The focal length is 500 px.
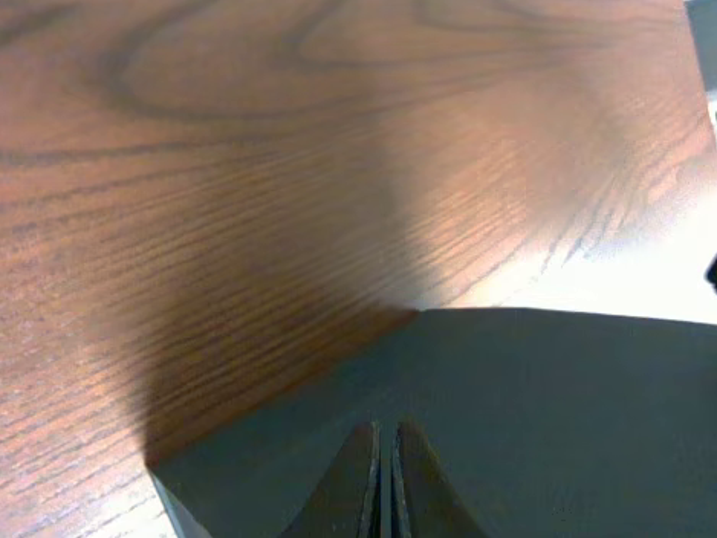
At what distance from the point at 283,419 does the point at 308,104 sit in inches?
7.63

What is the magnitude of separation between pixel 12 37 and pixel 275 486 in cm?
23.3

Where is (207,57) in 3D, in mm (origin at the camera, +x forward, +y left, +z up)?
(285, 86, 120)

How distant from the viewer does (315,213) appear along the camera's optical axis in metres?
0.319

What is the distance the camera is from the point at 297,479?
19.9 cm

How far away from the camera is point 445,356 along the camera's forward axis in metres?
0.278

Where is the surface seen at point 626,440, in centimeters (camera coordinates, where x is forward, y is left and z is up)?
(15.9, -8.9, -5.7)

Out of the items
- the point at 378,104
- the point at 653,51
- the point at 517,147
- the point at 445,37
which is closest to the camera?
the point at 378,104

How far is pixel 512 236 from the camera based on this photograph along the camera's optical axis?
1.406 feet

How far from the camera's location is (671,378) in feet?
0.601

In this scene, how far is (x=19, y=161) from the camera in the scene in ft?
0.763

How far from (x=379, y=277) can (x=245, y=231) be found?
0.329 ft

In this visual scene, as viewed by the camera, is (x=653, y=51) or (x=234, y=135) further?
(x=653, y=51)

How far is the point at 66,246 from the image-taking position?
9.47 inches

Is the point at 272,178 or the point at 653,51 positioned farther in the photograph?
the point at 653,51

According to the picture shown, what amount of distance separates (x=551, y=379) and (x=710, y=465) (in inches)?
3.13

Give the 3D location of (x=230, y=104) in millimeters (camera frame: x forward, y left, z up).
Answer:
(291, 74, 95)

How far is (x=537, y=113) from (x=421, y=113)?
5.99 inches

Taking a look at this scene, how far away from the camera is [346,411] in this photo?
0.249 m

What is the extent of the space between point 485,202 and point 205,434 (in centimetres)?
27.7

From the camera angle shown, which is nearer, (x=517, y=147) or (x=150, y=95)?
(x=150, y=95)

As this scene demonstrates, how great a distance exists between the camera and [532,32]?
1.531 ft

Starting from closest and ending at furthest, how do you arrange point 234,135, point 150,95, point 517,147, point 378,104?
point 150,95 → point 234,135 → point 378,104 → point 517,147
